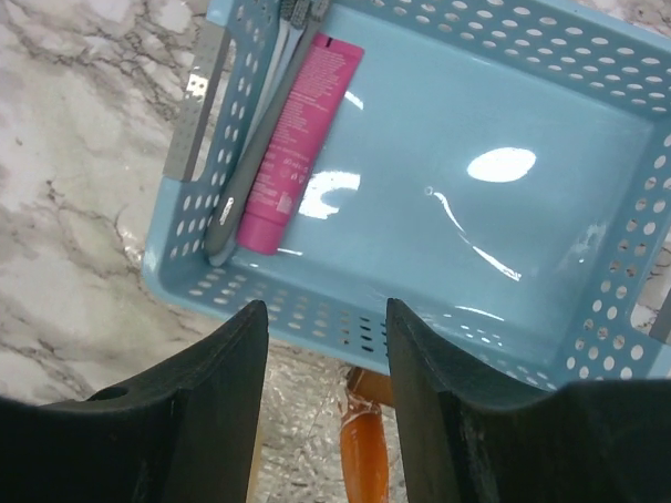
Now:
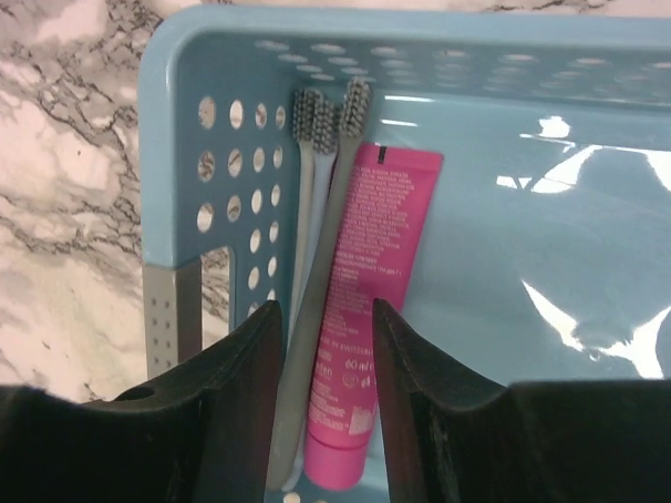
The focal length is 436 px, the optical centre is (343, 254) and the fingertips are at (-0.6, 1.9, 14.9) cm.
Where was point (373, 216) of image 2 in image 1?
[317, 75]
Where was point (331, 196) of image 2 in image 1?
[295, 55]
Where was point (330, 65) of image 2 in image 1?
out of view
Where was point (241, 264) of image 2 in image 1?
[240, 66]
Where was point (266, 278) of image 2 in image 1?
[245, 93]
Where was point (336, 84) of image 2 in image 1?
out of view
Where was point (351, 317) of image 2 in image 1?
[293, 131]
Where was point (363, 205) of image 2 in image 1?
[313, 68]
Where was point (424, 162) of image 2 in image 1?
[353, 51]
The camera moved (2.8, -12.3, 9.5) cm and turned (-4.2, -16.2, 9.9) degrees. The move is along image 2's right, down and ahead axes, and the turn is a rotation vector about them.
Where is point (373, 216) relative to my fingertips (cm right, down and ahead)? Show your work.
In image 1: (317, 75)
Lens distortion: small
With the camera's turn undone = (317, 75) rotated by (4.2, 16.2, -9.9) degrees = (407, 30)
Shift in y = 30 - 216 = -186 px
Pixels from centre = 30 - 254 = -224 px
Depth = (focal length × move down - pixels from centre × move ahead) / shift = (436 × (-12.3) - (-224) × 9.5) / (-186) = (-5362.8 - (-2128)) / (-186) = -3234.8 / (-186) = 17.4 cm
Right of the camera = (x - centre x) × depth / focal length = (373 - 343) × 17.4 / 436 = 1.2 cm
Down from the camera = (y - centre y) × depth / focal length = (216 - 254) × 17.4 / 436 = -1.5 cm
Offset = (right, down, depth) - fingertips = (1.2, -1.5, 17.4) - (-0.6, 1.9, 14.9) = (1.8, -3.4, 2.5) cm
Between the fingers? no
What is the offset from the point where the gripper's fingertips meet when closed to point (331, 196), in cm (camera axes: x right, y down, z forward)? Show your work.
In image 1: (295, 55)
Lens distortion: small
With the camera's turn undone = (295, 55) rotated by (4.2, 16.2, -9.9) degrees = (381, 16)
Shift in y = 16 - 196 = -180 px
Pixels from centre = 16 - 254 = -238 px
Depth = (focal length × move down - pixels from centre × move ahead) / shift = (436 × (-12.3) - (-238) × 9.5) / (-180) = (-5362.8 - (-2261)) / (-180) = -3101.8 / (-180) = 17.2 cm
Right of the camera = (x - centre x) × depth / focal length = (331 - 343) × 17.2 / 436 = -0.5 cm
Down from the camera = (y - centre y) × depth / focal length = (196 - 254) × 17.2 / 436 = -2.3 cm
Offset = (right, down, depth) - fingertips = (-0.5, -2.3, 17.2) - (-0.6, 1.9, 14.9) = (0.1, -4.2, 2.3) cm
Between the fingers? no
